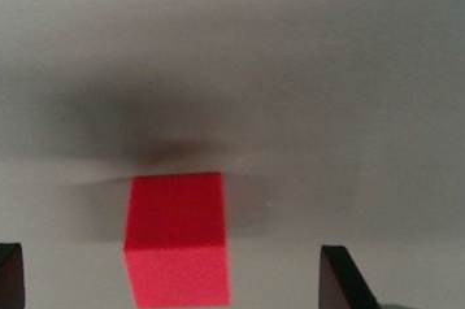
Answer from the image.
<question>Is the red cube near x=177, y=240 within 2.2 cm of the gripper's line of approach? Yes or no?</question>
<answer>Yes.</answer>
